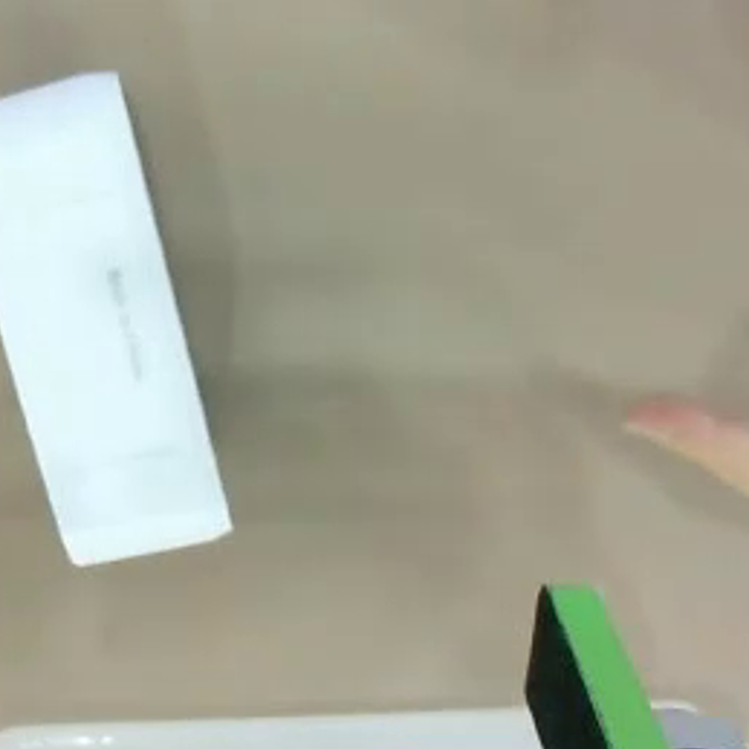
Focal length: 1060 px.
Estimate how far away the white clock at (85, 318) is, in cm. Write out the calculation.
True size ≈ 13.1 cm
Endpoints: (28, 91), (145, 553)
Size in the image = √((145 - 28)² + (553 - 91)²) = 477 px
Depth = focal length × true size / size in the image = 1060 × 13.1 / 477 = 29.1 cm
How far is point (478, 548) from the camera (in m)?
0.374
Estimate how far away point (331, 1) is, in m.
0.336
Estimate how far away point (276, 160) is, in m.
0.344
